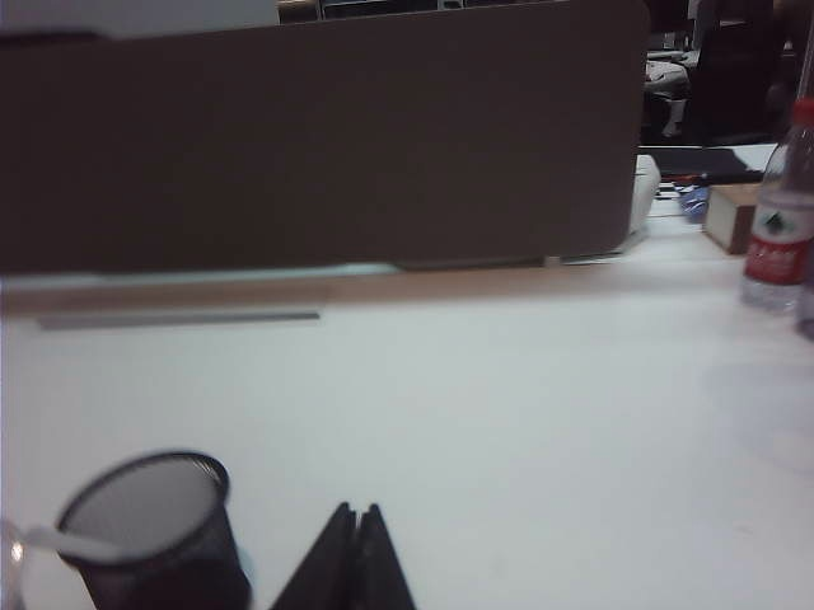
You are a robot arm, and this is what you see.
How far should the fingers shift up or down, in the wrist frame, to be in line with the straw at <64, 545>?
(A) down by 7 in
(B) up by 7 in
A
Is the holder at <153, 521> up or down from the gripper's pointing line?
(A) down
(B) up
A
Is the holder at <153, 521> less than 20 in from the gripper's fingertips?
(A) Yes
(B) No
A
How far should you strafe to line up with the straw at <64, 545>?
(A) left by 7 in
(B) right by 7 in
A
